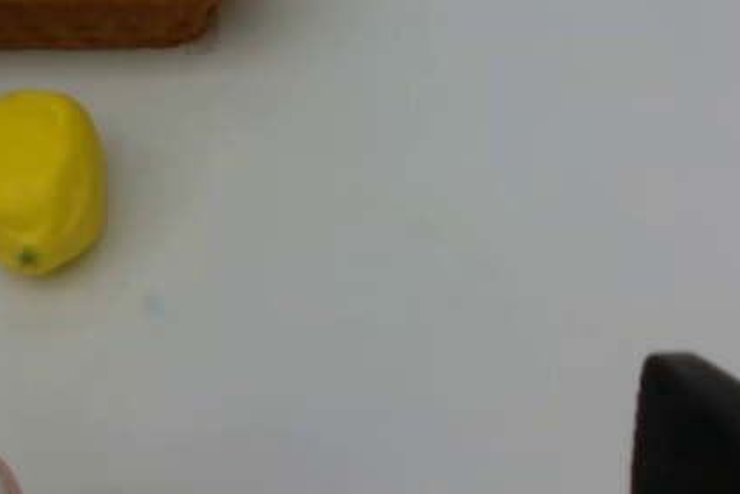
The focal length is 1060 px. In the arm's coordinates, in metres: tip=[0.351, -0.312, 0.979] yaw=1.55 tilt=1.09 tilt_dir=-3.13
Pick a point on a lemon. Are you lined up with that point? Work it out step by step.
Lemon: pixel (36, 181)
Where the gripper would land if lowered vertically: below the image
Offset right in the image: about -0.089 m
Offset up in the image: about 0.207 m
Image right, in the arm's axes = (cos(yaw), sin(yaw)) = (cos(1.55), sin(1.55)) = (0.021, 1.000)
Image up, in the arm's axes = (-sin(yaw), cos(yaw)) = (-1.000, 0.021)
Move = offset right * image right + offset up * image up = -0.089 * (0.021, 1.000) + 0.207 * (-1.000, 0.021) = (-0.209, -0.085) m
New position = tip + move = (0.351, -0.312) + (-0.209, -0.085) = (0.142, -0.397) m
Length of the move = sqrt((-0.209)^2 + (-0.085)^2) = 0.226 m
Lined up (within 0.02 m)? 0.226 >= 0.02, so no
